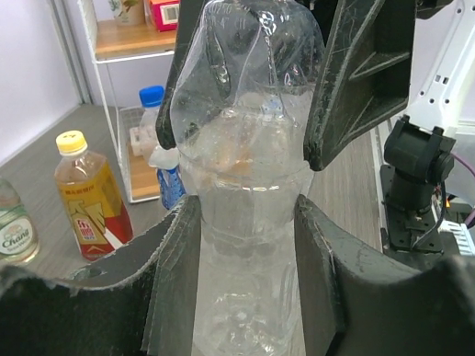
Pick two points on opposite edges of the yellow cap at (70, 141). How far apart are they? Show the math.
Real size ≈ 3.1 cm
Edge pixels: (57, 146), (84, 138)
Size in pixels = √((84 − 57)² + (146 − 138)²) = 28 px
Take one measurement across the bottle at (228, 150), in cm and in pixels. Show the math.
Real size ≈ 4.8 cm
Edge pixels: (177, 146), (303, 158)
Size in pixels = √((303 − 177)² + (158 − 146)²) = 127 px
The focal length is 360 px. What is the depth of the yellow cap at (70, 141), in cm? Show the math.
Distance from the camera = focal length × real size / size in pixels = 360 × 3.1 / 28 = 39.9 cm
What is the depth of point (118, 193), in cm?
48.2
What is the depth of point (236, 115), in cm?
12.5
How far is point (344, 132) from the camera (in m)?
0.141
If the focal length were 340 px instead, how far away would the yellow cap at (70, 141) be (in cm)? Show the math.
Distance from the camera = focal length × real size / size in pixels = 340 × 3.1 / 28 = 37.6 cm
